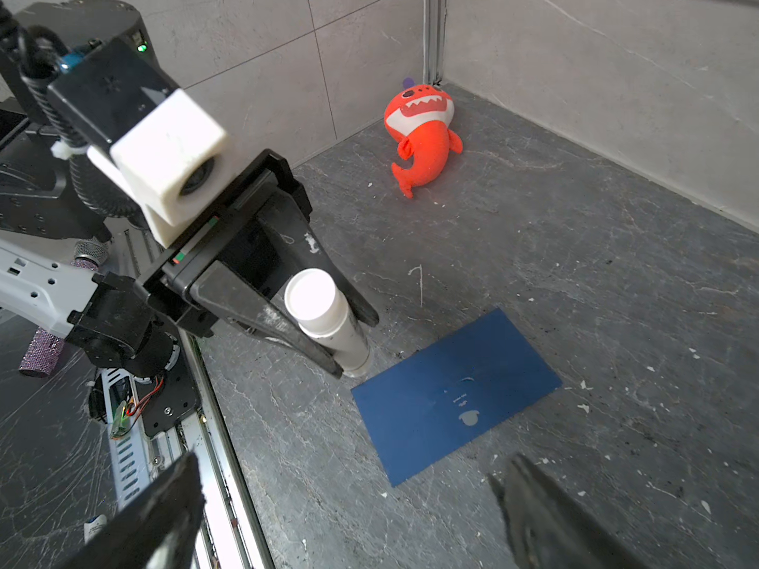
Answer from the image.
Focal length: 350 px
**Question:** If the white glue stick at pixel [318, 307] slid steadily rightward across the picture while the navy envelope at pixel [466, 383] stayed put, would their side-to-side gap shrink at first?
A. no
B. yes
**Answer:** B. yes

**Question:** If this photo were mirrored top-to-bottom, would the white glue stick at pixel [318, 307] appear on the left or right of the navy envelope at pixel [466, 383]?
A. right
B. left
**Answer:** B. left

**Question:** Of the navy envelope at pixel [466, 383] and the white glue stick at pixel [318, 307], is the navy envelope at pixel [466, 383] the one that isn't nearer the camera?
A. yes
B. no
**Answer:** A. yes

